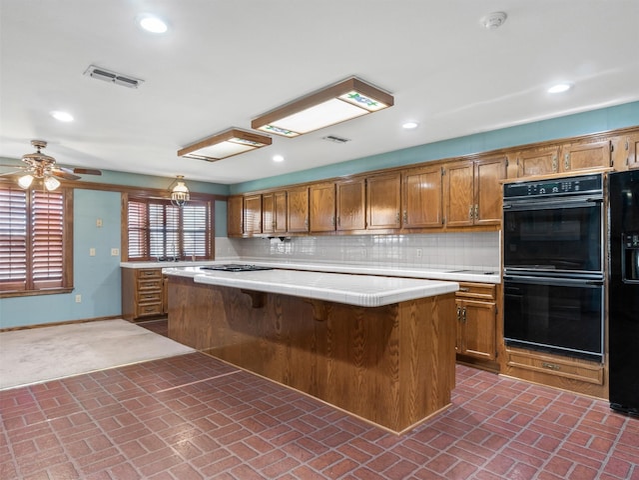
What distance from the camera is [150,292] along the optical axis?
6.06 m

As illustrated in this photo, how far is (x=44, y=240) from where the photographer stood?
5.60 metres

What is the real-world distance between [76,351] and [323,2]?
447 cm

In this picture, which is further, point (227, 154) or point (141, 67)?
point (227, 154)

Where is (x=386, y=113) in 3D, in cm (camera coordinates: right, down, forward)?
(62, -116, 352)

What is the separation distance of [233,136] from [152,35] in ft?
5.66

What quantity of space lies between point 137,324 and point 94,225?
1.73 meters

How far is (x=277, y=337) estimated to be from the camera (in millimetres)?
3357

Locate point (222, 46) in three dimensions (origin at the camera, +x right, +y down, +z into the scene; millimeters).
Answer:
(-591, -1172, 2322)

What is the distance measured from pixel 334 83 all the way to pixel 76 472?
2899 mm

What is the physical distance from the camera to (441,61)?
252cm

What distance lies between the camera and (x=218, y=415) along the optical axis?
2760mm

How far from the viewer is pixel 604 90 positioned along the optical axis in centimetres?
295

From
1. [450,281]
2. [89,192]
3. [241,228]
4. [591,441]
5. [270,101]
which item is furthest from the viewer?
[241,228]

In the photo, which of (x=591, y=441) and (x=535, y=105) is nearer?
(x=591, y=441)

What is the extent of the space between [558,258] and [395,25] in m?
2.37

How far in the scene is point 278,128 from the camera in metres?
3.59

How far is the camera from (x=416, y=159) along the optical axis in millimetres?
4707

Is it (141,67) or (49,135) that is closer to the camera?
(141,67)

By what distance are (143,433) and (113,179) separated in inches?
193

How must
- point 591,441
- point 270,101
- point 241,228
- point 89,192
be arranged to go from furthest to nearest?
1. point 241,228
2. point 89,192
3. point 270,101
4. point 591,441

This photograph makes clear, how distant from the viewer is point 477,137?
4.15 meters

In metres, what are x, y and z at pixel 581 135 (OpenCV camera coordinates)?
(2.33, -0.93, 3.41)
